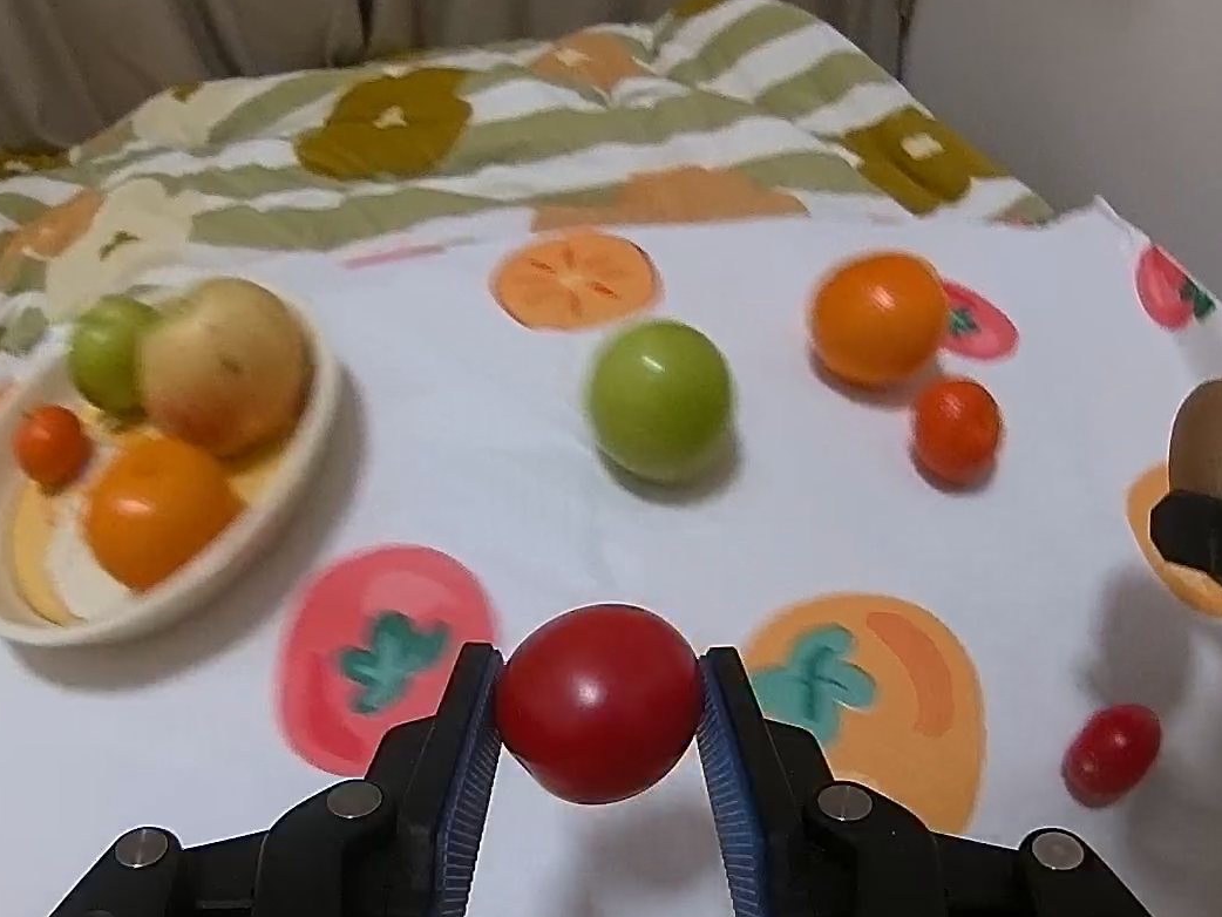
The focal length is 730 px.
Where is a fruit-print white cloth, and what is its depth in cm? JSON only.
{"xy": [489, 468], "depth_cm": 27.1}
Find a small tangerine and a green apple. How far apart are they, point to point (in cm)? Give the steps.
Small tangerine: at (955, 427), depth ≈ 24.3 cm
Green apple: at (659, 398), depth ≈ 23.3 cm
Difference in the image plane ≈ 11.1 cm
Depth difference = 24.3 − 23.3 = 1.0 cm
Total distance = √(difference in the image plane² + depth difference²) = √(11.1² + 1.0²) = 11.1 cm
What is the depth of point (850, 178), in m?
0.722
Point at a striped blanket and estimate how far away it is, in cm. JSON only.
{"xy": [489, 116], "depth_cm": 78.8}
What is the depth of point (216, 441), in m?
0.250
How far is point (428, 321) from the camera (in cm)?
33.0
